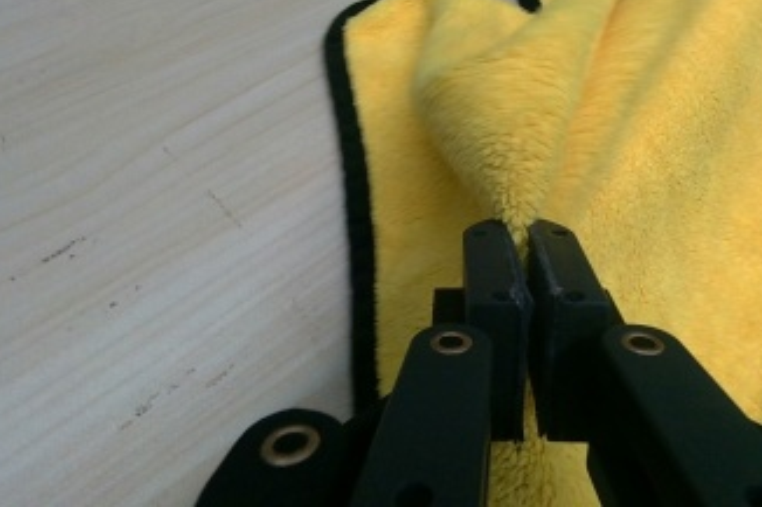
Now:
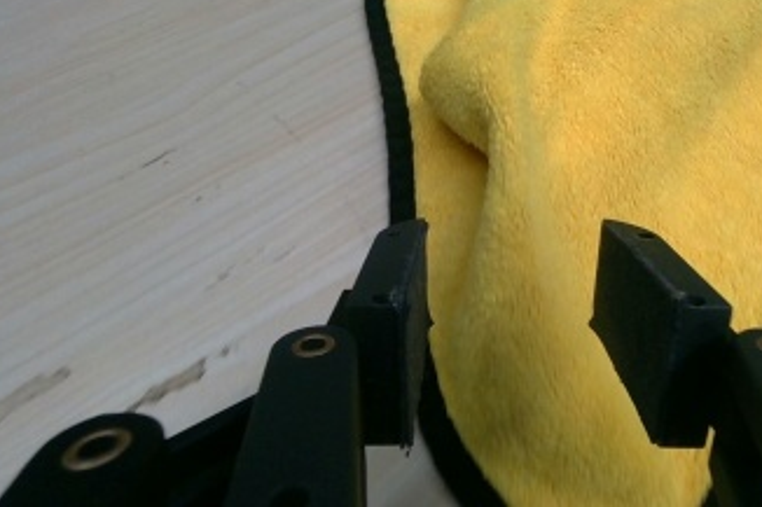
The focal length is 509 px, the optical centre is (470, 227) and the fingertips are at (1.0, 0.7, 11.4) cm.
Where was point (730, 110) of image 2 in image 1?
[723, 177]
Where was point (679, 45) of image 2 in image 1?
[676, 106]
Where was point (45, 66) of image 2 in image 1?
out of view
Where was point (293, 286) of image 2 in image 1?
[232, 417]
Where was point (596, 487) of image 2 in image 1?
out of view
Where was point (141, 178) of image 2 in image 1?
[40, 278]
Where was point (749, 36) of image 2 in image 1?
[737, 93]
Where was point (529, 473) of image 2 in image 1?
out of view
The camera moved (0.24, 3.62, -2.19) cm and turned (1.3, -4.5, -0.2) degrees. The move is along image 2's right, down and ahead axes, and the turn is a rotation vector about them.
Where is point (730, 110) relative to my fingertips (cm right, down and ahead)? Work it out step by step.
Same point in image 1: (723, 177)
Lens distortion: small
Without the rotation = (723, 177) rotated by (-1.3, 4.5, 0.2) degrees = (775, 188)
Disparity in y = 188 − 110 = 78 px
Pixels from centre = 188 − 227 = -39 px
Depth = (focal length × move down − pixels from centre × move ahead) / disparity = (509 × 3.62 − (-39) × (-2.19)) / 78 = (1842.58 − 85.41) / 78 = 1757.17 / 78 = 22.5 cm
Right of the camera = (x − centre x) × depth / focal length = (730 − 470) × 22.5 / 509 = 11.5 cm
Down from the camera = (y − centre y) × depth / focal length = (110 − 227) × 22.5 / 509 = -5.2 cm
Offset = (right, down, depth) − fingertips = (11.5, -5.2, 22.5) − (1.0, 0.7, 11.4) = (10.5, -5.9, 11.1) cm
Would closing now pinch that exact spot? no
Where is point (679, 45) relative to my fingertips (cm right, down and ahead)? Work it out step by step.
Same point in image 1: (676, 106)
Lens distortion: small
Without the rotation = (676, 106) rotated by (-1.3, 4.5, 0.2) degrees = (723, 115)
Disparity in y = 115 − 45 = 70 px
Pixels from centre = 115 − 227 = -112 px
Depth = (focal length × move down − pixels from centre × move ahead) / disparity = (509 × 3.62 − (-112) × (-2.19)) / 70 = (1842.58 − 245.28) / 70 = 1597.3 / 70 = 22.8 cm
Right of the camera = (x − centre x) × depth / focal length = (679 − 470) × 22.8 / 509 = 9.4 cm
Down from the camera = (y − centre y) × depth / focal length = (45 − 227) × 22.8 / 509 = -8.2 cm
Offset = (right, down, depth) − fingertips = (9.4, -8.2, 22.8) − (1.0, 0.7, 11.4) = (8.4, -8.9, 11.4) cm
Would closing now pinch that exact spot? no
